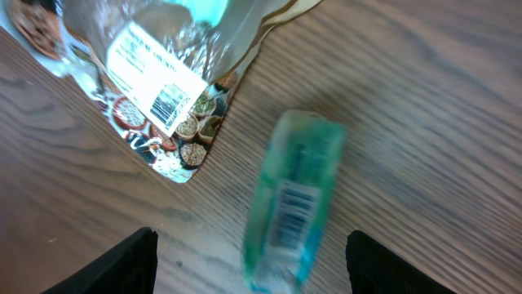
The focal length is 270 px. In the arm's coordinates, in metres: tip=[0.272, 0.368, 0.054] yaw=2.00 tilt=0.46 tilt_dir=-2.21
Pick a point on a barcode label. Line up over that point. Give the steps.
Barcode label: at (294, 215)
Going straight down, the gripper lands at: (266, 230)
Error right in the picture: about 0.011 m
Error up in the picture: about 0.006 m
Picture right, in the arm's axes = (cos(yaw), sin(yaw)) = (cos(2.00), sin(2.00)) = (-0.416, 0.909)
Picture up, in the arm's axes = (-sin(yaw), cos(yaw)) = (-0.909, -0.416)
Move = error right * picture right + error up * picture up = 0.011 * (-0.416, 0.909) + 0.006 * (-0.909, -0.416) = (-0.010, 0.008) m
Target = tip + move = (0.272, 0.368) + (-0.010, 0.008) = (0.262, 0.376) m
Distance to move = sqrt((-0.010)^2 + 0.008^2) = 0.013 m
Already lined up (within 0.02 m)? 0.013 < 0.02, so yes
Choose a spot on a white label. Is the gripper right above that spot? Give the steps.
White label: at (152, 77)
Going straight down, the gripper lands at: (266, 230)
Error right in the picture: about -0.063 m
Error up in the picture: about 0.067 m
Picture right, in the arm's axes = (cos(yaw), sin(yaw)) = (cos(2.00), sin(2.00)) = (-0.416, 0.909)
Picture up, in the arm's axes = (-sin(yaw), cos(yaw)) = (-0.909, -0.416)
Move = error right * picture right + error up * picture up = -0.063 * (-0.416, 0.909) + 0.067 * (-0.909, -0.416) = (-0.035, -0.085) m
Target = tip + move = (0.272, 0.368) + (-0.035, -0.085) = (0.237, 0.283) m
Distance to move = sqrt((-0.035)^2 + (-0.085)^2) = 0.092 m
Lined up (within 0.02 m)? 0.092 >= 0.02, so no
